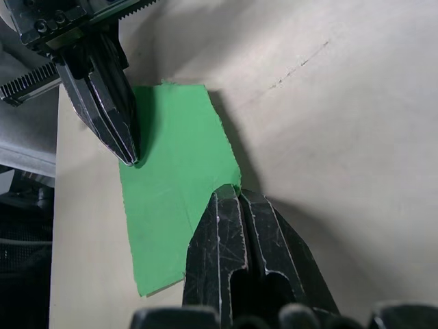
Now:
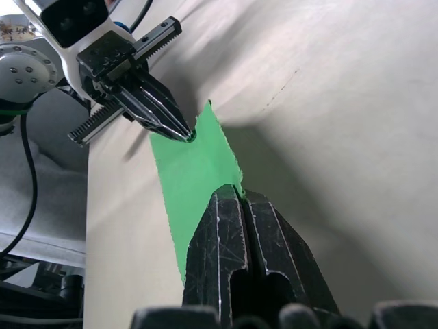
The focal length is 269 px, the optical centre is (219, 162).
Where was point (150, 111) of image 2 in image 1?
moved
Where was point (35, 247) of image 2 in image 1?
[9, 156]
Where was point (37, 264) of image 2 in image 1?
[13, 171]
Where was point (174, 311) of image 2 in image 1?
on the gripper
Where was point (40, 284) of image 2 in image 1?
[17, 190]
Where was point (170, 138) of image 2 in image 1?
moved
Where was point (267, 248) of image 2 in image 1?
on the gripper
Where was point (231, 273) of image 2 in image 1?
on the gripper
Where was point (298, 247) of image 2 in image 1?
on the gripper
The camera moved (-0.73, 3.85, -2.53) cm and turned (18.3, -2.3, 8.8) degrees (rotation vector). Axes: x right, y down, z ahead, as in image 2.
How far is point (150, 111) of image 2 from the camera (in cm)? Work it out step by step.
In image 1: it moved, so can't triangulate
Estimated depth ≈ 17.1 cm
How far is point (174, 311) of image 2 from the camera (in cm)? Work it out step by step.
In image 1: it moves with the camera, so can't triangulate
Estimated depth ≈ 4.3 cm
